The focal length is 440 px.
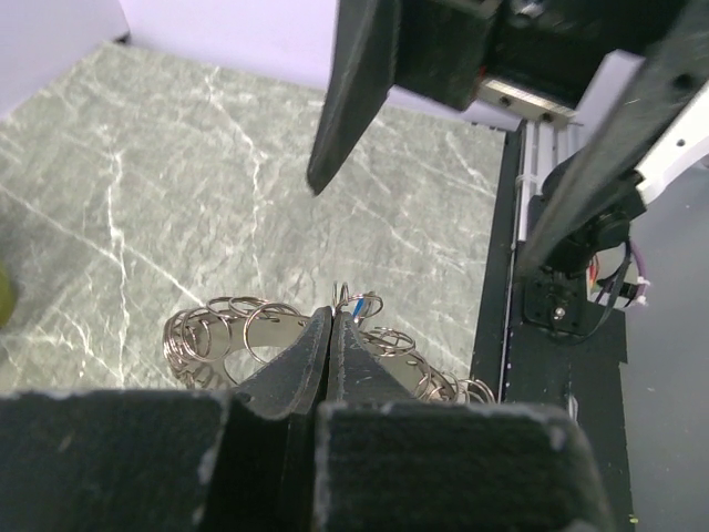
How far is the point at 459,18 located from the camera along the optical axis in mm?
173

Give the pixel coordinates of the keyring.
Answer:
(222, 334)

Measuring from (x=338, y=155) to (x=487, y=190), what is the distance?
0.46 m

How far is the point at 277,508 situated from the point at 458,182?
1.910ft

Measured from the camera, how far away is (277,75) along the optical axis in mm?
762

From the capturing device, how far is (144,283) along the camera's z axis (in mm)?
474

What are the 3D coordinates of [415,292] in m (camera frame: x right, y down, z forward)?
(0.071, 0.026, 0.489)

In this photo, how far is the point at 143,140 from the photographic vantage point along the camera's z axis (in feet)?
2.00

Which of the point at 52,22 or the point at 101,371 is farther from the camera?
the point at 52,22

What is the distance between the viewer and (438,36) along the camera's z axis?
18.4cm

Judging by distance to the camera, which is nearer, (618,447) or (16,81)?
(618,447)

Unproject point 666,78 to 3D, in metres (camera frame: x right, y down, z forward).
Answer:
(0.095, -0.058, 0.130)

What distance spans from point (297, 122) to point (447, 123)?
0.758 feet

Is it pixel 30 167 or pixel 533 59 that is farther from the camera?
pixel 30 167

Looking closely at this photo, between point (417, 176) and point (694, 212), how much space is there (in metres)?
0.38

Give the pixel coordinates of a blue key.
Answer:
[358, 309]

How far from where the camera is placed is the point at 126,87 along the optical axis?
0.68m

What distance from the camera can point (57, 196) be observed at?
0.54 metres

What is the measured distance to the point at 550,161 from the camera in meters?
0.63
